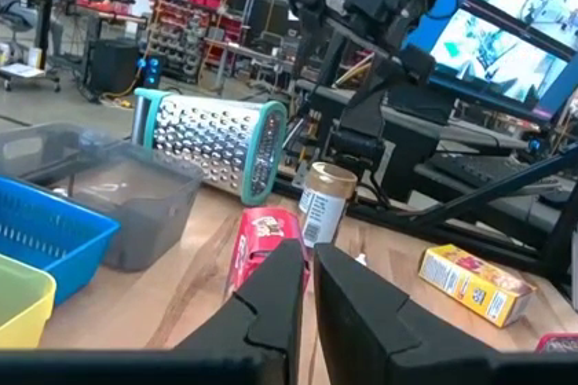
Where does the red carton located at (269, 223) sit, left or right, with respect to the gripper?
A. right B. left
B
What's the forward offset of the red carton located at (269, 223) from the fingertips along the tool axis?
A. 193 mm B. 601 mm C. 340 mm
A
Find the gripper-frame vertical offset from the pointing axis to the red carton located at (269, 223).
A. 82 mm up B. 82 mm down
B
